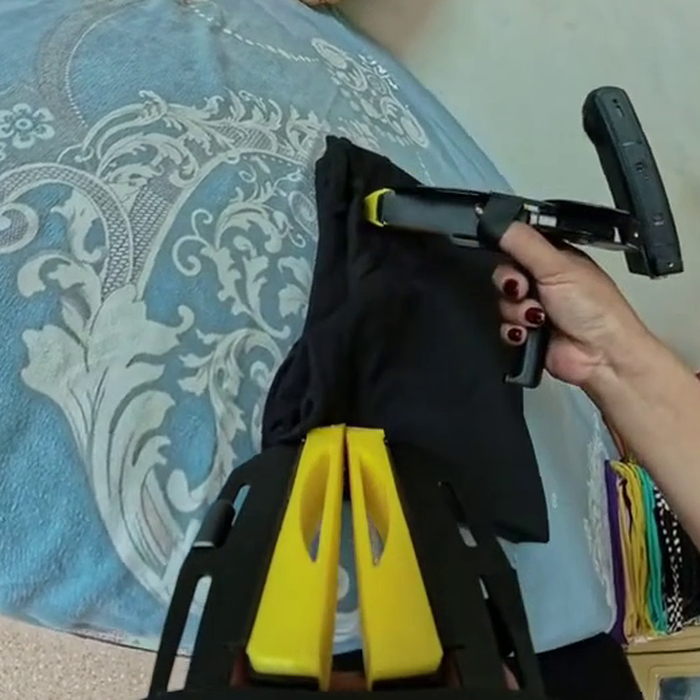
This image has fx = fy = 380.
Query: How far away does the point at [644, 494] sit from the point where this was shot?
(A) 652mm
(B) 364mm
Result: (A) 652mm
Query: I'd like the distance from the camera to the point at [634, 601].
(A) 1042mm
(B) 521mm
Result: (B) 521mm
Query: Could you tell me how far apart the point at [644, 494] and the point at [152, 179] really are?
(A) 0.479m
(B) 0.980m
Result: (B) 0.980m
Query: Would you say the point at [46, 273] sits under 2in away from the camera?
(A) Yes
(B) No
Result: (B) No
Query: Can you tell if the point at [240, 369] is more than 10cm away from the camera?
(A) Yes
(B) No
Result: (A) Yes
